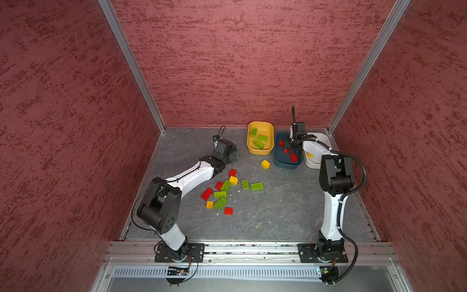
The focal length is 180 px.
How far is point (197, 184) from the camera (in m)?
0.582
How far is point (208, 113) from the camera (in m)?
1.173
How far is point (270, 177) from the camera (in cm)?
99.6
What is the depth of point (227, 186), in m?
0.939
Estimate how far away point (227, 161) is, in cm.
77.5
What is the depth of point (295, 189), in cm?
95.3
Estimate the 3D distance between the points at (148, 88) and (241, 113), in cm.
57.5
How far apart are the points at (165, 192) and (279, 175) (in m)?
0.675
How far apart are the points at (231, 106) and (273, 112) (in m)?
0.286
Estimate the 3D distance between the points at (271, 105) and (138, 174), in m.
0.888
